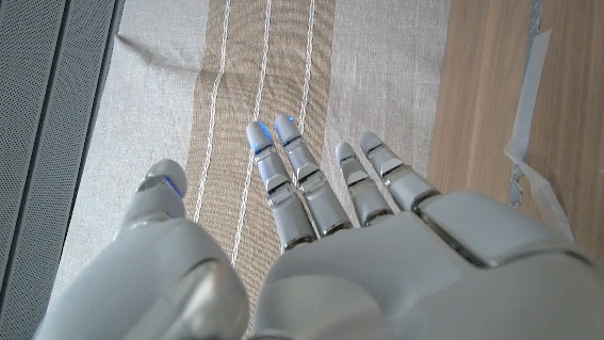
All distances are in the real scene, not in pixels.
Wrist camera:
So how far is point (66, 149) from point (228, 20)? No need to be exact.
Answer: 112 cm
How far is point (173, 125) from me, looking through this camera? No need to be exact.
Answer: 59 cm
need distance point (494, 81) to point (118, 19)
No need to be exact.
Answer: 169 cm
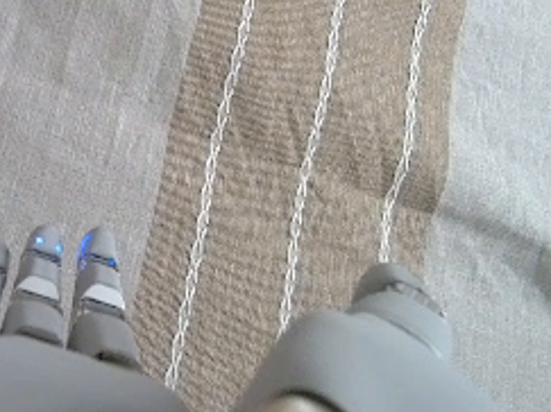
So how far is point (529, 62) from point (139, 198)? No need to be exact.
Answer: 53 cm
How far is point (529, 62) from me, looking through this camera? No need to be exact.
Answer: 77 cm
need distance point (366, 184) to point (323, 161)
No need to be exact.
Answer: 6 cm
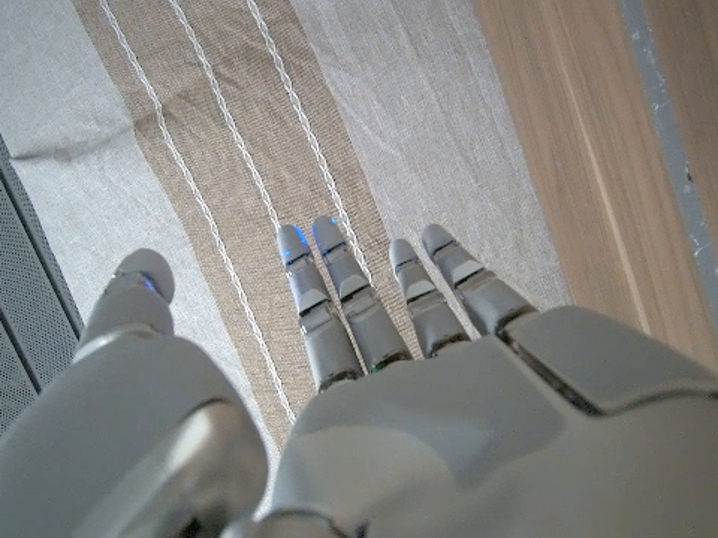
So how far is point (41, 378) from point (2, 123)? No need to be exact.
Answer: 86 cm
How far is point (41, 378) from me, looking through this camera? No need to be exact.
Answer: 109 cm
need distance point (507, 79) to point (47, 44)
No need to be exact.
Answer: 76 cm
